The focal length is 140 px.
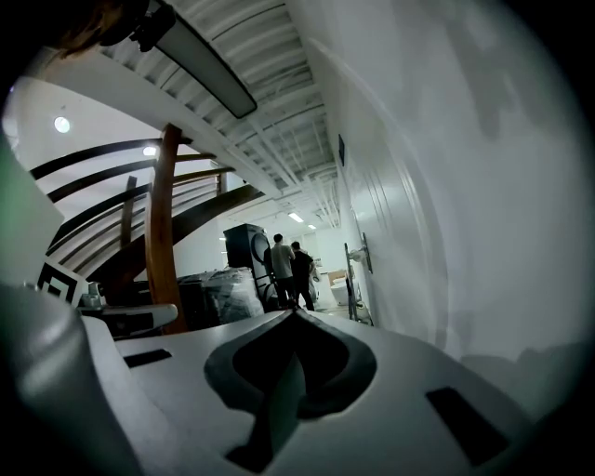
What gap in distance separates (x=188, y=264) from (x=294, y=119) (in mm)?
2677

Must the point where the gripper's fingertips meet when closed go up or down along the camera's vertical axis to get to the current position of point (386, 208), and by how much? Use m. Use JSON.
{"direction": "up", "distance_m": 0.182}

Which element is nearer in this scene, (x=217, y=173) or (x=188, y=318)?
(x=188, y=318)

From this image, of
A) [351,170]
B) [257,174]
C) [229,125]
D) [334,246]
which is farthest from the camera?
[334,246]

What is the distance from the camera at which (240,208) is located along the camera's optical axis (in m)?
2.989

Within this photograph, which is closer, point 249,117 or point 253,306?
point 249,117

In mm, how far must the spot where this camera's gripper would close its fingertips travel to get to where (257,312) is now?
1490

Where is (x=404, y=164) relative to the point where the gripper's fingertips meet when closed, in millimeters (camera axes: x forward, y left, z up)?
(164, -277, 245)

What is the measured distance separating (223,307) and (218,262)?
2060mm

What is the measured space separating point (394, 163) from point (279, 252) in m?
2.201

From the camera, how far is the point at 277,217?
13.823 ft

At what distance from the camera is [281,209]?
379.3 centimetres

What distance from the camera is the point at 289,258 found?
249.3 centimetres

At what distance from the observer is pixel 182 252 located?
2077 millimetres

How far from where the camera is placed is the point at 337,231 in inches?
180.85

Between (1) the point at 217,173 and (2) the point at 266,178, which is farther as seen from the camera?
(2) the point at 266,178

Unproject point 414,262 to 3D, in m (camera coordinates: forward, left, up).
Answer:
(0.346, -0.354, -0.064)

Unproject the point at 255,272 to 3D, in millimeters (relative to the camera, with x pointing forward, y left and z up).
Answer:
(1911, 570, -443)

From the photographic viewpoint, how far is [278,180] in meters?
2.560

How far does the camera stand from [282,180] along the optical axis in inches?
100.07

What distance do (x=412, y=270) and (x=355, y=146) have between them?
0.630 meters

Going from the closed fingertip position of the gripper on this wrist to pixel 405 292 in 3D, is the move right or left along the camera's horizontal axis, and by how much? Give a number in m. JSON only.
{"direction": "right", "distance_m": 0.415}

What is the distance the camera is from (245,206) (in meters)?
2.943

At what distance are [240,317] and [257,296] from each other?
0.398 m

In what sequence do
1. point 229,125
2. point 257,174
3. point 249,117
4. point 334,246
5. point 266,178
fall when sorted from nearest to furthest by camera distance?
point 249,117 → point 229,125 → point 257,174 → point 266,178 → point 334,246

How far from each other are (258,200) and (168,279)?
2.367 m

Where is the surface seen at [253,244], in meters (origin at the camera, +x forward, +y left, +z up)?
(2.037, 0.630, -0.040)
